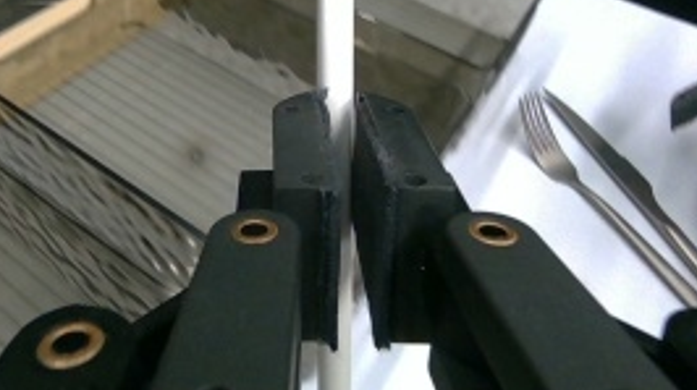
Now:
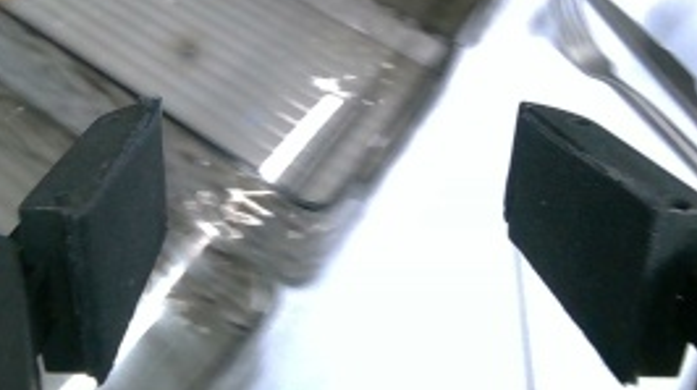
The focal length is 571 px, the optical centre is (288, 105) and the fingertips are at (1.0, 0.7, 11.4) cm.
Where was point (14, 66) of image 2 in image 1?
[41, 171]
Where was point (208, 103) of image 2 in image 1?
[216, 208]
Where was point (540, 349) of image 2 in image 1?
out of view
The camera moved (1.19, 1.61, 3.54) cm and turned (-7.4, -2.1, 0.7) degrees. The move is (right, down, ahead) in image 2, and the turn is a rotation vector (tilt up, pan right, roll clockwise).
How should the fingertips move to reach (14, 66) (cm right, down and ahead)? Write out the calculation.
Same point in image 1: (41, 171)
Lens distortion: small
Corrected for the turn = (41, 171) rotated by (7.4, 2.1, -0.7) degrees = (67, 99)
Shift in x = 67 - 14 = 53 px
Pixels from centre = 67 - 288 = -221 px
Depth = (focal length * move right - pixels from centre * move ahead) / shift = (571 * 1.19 - (-221) * 3.54) / 53 = (679.49 - (-782.34)) / 53 = 1461.83 / 53 = 27.6 cm
Right of the camera = (x - centre x) * depth / focal length = (14 - 288) * 27.6 / 571 = -13.2 cm
Down from the camera = (y - centre y) * depth / focal length = (66 - 105) * 27.6 / 571 = -1.9 cm
Offset = (right, down, depth) - fingertips = (-13.2, -1.9, 27.6) - (1.0, 0.7, 11.4) = (-14.2, -2.6, 16.2) cm
Between the fingers? no
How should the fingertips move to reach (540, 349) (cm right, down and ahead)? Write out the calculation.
Same point in image 1: out of view, so can't triangulate
Estimated depth ~ 23.7 cm
Right of the camera ~ 10.6 cm
Down from the camera ~ 10.3 cm
Offset = (right, down, depth) - fingertips = (10.6, 10.3, 23.7) - (1.0, 0.7, 11.4) = (9.6, 9.6, 12.3) cm
Between the fingers? no
